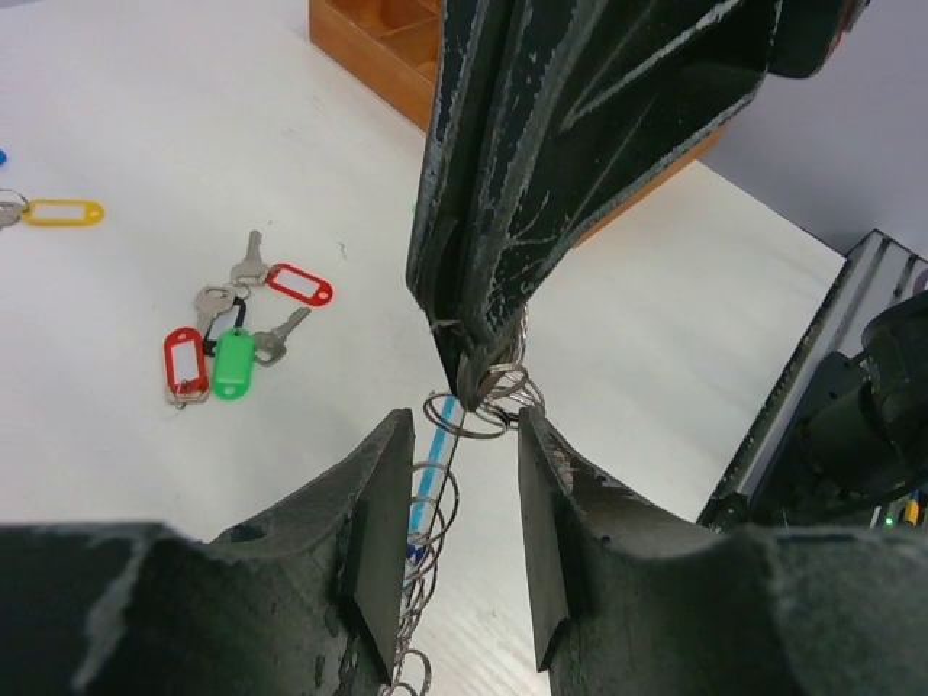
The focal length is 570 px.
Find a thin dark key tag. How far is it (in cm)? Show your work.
Position in the image: (229, 319)
Opposite edges: (203, 349), (246, 304)
Size in the image = √((246 − 203)² + (349 − 304)²) = 62 px
Real size ≈ 4.0 cm
Depth = focal length × real size ÷ size in the image = 570 × 4.0 ÷ 62 = 36.8 cm
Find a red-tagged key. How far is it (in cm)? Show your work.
Position in the image: (292, 282)
Opposite edges: (269, 271), (331, 299)
Size in the image = √((331 − 269)² + (299 − 271)²) = 68 px
Real size ≈ 4.8 cm
Depth = focal length × real size ÷ size in the image = 570 × 4.8 ÷ 68 = 40.2 cm
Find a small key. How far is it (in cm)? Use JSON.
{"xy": [250, 271], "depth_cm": 39.0}
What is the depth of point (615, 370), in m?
0.413
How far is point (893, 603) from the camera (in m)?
0.031
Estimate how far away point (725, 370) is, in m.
0.436
